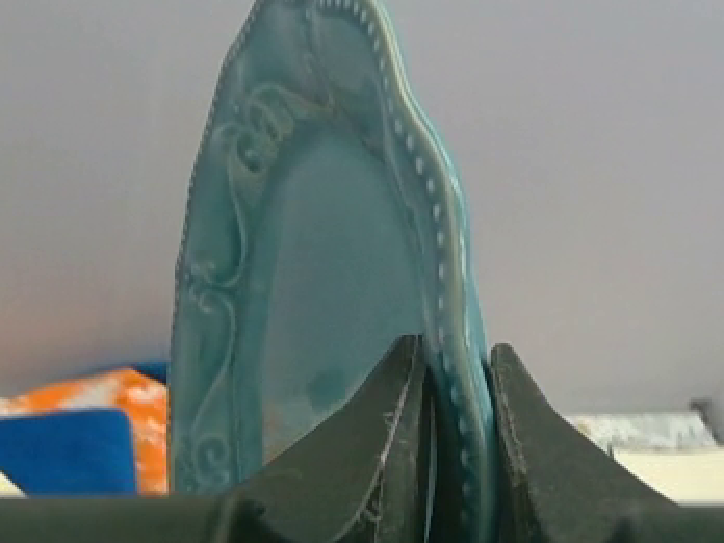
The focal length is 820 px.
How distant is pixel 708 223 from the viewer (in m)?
0.89

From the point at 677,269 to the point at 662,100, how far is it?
0.799 feet

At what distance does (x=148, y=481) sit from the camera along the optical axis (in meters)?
0.72

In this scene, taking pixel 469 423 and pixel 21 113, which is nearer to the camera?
pixel 469 423

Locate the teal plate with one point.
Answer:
(321, 271)

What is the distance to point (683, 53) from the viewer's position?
0.73 m

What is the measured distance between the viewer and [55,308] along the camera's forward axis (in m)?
0.77

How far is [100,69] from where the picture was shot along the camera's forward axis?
2.106 ft

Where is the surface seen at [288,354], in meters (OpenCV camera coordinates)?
(-0.018, 0.021, 0.213)

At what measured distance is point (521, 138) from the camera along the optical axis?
0.75m

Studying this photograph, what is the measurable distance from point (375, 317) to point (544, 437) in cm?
8.9

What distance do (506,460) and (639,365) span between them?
3.274 feet

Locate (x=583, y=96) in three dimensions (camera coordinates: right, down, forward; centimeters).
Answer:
(20.6, -16.3, 73.8)

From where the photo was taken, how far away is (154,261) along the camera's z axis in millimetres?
764

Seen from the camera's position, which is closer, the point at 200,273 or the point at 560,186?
the point at 200,273

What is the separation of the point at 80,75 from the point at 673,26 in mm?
502

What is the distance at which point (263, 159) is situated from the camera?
0.677 feet

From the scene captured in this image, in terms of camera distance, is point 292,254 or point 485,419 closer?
point 485,419
